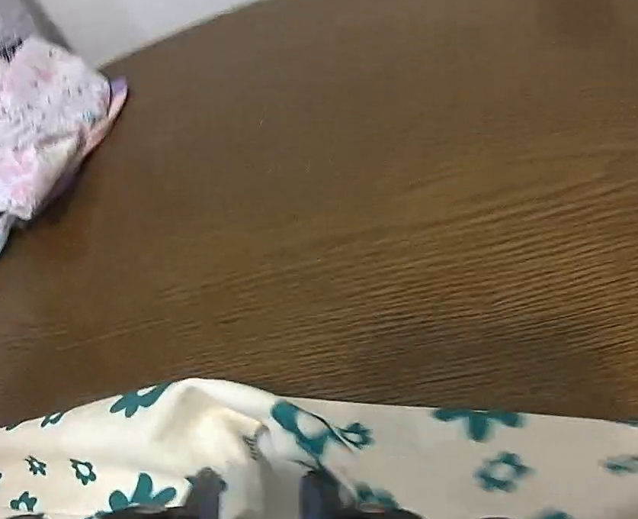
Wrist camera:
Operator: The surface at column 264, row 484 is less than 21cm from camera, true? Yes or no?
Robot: yes
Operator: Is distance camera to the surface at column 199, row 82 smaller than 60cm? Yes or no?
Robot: yes
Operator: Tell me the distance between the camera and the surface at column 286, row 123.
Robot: 33.5cm
